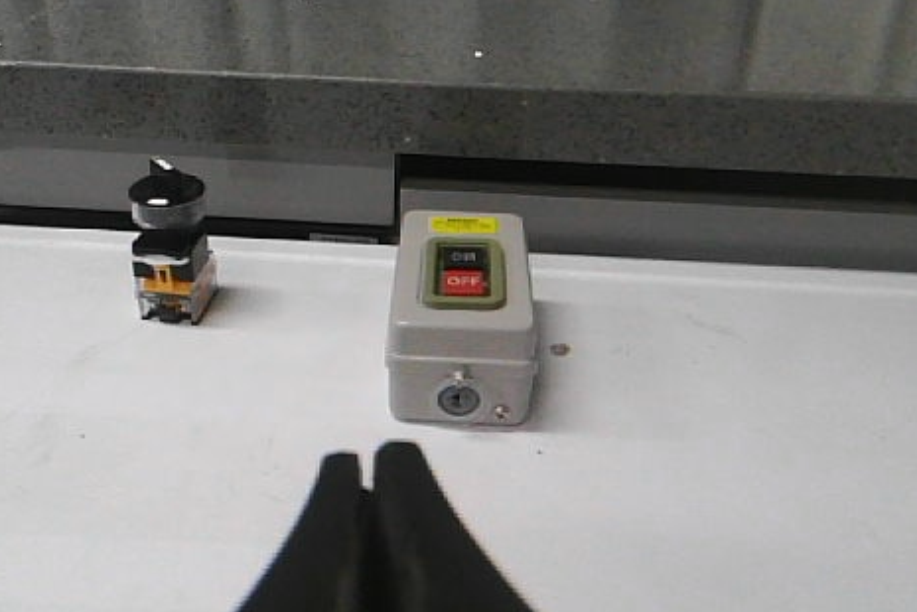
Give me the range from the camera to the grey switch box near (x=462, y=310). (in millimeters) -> 381 mm.
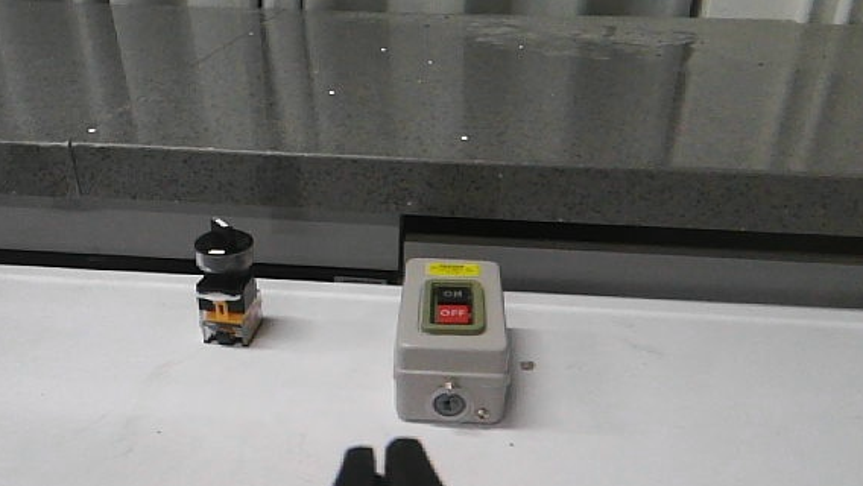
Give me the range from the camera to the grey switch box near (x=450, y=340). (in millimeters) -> 375 mm.
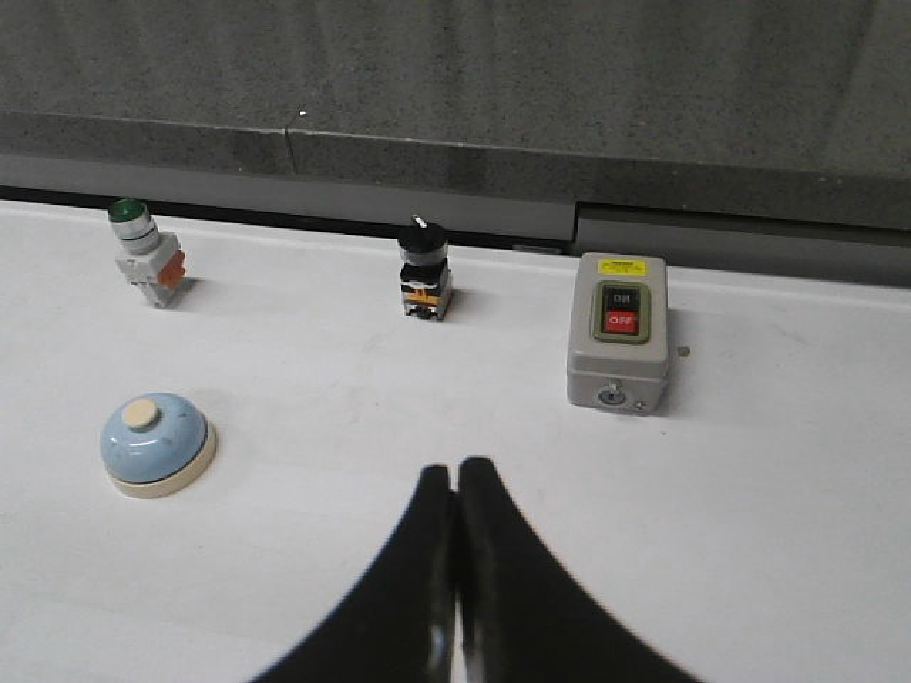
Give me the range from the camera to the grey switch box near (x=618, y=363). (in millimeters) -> 412 mm.
